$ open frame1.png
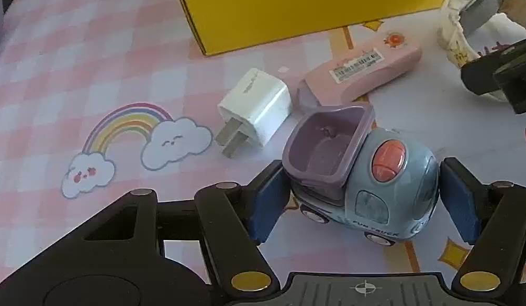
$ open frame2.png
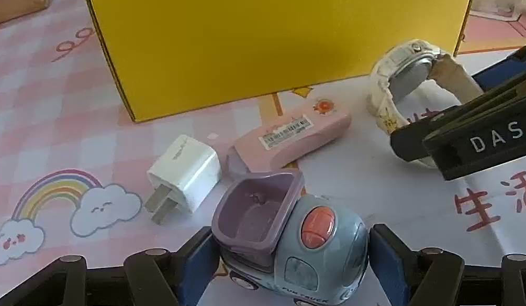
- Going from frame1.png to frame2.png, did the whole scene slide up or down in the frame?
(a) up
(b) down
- b
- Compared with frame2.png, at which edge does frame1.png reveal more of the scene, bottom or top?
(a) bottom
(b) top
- a
